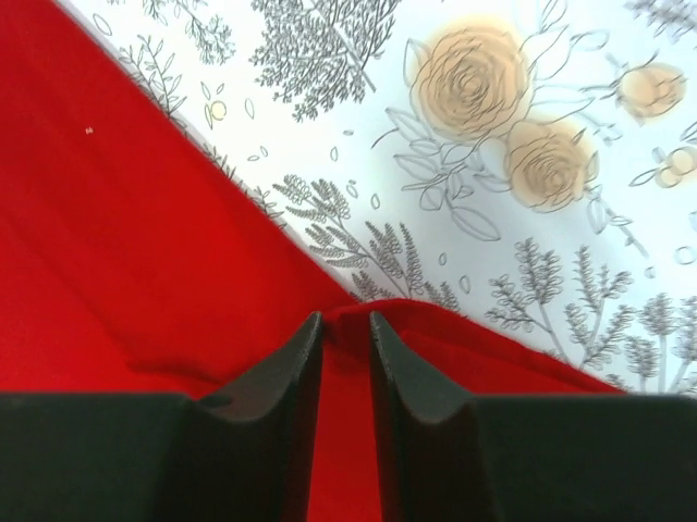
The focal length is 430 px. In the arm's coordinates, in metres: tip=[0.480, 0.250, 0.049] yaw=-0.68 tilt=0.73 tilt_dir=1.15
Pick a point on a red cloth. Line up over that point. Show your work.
Red cloth: pixel (148, 280)
Going straight down, the gripper lands at: (359, 303)
Error right in the image ≈ -0.097 m
Error up in the image ≈ 0.005 m
Image right, in the arm's axes = (cos(yaw), sin(yaw)) = (cos(-0.68), sin(-0.68)) = (0.778, -0.629)
Image up, in the arm's axes = (-sin(yaw), cos(yaw)) = (0.629, 0.778)
Move = error right × image right + error up × image up = -0.097 × (0.778, -0.629) + 0.005 × (0.629, 0.778) = (-0.072, 0.065) m
New position = tip + move = (0.480, 0.250) + (-0.072, 0.065) = (0.408, 0.315) m
Length of the move = √((-0.072)² + 0.065²) = 0.097 m
Lined up before the move (within 0.02 m)? 0.097 ≥ 0.02, so no
